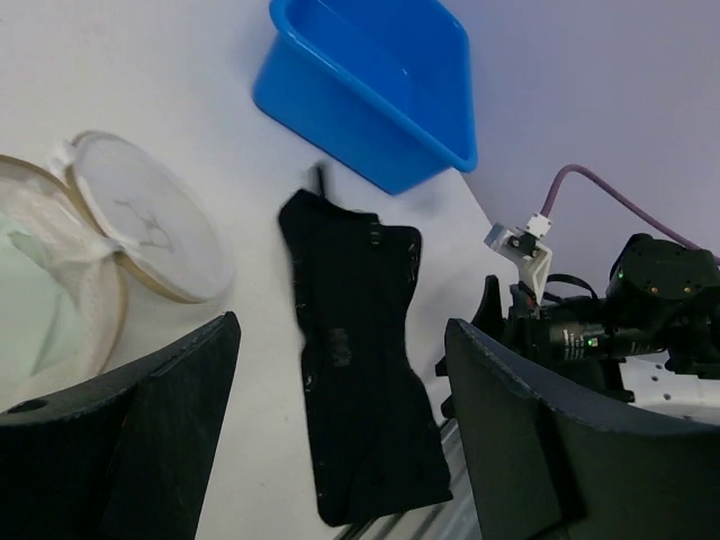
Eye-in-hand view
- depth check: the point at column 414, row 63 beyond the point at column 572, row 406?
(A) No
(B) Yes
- (B)
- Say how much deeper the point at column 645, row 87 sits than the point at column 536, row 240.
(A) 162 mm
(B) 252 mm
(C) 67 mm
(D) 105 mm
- (B)
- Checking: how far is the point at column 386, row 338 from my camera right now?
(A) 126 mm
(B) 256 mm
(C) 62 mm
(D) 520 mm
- (D)
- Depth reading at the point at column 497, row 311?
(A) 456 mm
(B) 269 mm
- (A)
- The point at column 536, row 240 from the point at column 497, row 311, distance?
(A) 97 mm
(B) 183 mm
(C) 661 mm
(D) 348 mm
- (A)
